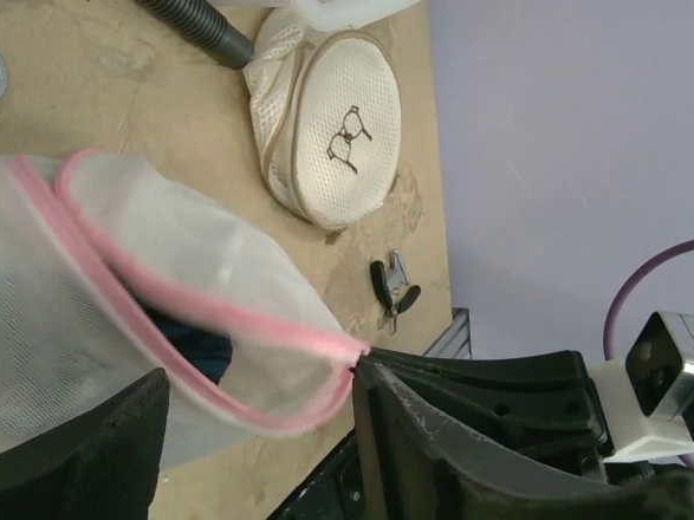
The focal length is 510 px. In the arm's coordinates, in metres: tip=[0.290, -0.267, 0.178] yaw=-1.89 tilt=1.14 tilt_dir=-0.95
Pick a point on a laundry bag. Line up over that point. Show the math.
Laundry bag: pixel (7, 266)
Spot straight below the gripper: (8, 335)
Offset right in the image ~ -0.035 m
Offset up in the image ~ 0.032 m
Image right, in the arm's axes = (cos(yaw), sin(yaw)) = (cos(-1.89), sin(-1.89)) = (-0.314, -0.949)
Image up, in the arm's axes = (-sin(yaw), cos(yaw)) = (0.949, -0.314)
Move = offset right * image right + offset up * image up = -0.035 * (-0.314, -0.949) + 0.032 * (0.949, -0.314) = (0.041, 0.023) m
New position = tip + move = (0.290, -0.267) + (0.041, 0.023) = (0.331, -0.244) m
Length of the move = sqrt(0.041**2 + 0.023**2) = 0.047 m
Lined up already (within 0.02 m)? 0.047 >= 0.02, so no
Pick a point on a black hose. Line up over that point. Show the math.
Black hose: pixel (227, 46)
Spot straight below the gripper: (8, 335)
Offset right in the image ~ 0.126 m
Offset up in the image ~ 0.184 m
Image right, in the arm's axes = (cos(yaw), sin(yaw)) = (cos(-1.89), sin(-1.89)) = (-0.314, -0.949)
Image up, in the arm's axes = (-sin(yaw), cos(yaw)) = (0.949, -0.314)
Move = offset right * image right + offset up * image up = 0.126 * (-0.314, -0.949) + 0.184 * (0.949, -0.314) = (0.135, -0.177) m
New position = tip + move = (0.290, -0.267) + (0.135, -0.177) = (0.425, -0.444) m
Length of the move = sqrt(0.135**2 + (-0.177)**2) = 0.223 m
Lined up already (within 0.02 m)? 0.223 >= 0.02, so no
